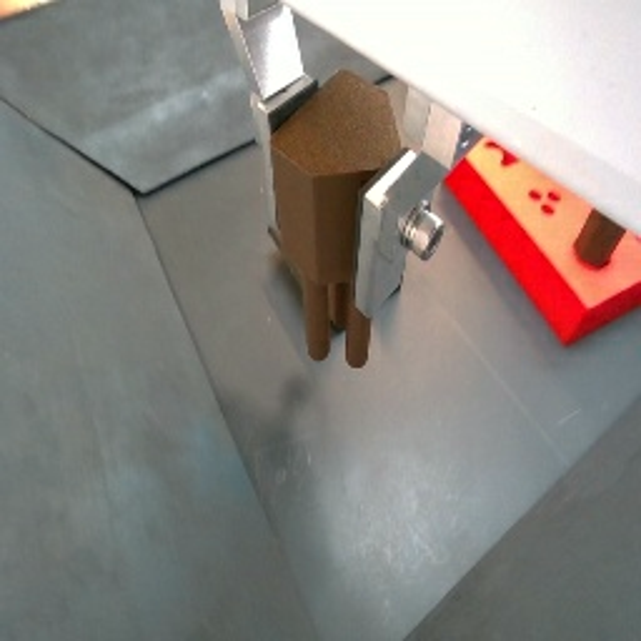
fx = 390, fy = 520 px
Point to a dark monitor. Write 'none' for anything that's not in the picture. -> none
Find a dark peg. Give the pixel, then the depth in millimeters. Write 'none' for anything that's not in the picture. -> (597, 244), 375 millimeters
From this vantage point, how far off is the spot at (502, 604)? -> Roughly 272 millimeters
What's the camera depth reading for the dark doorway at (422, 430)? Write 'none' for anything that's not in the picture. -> none
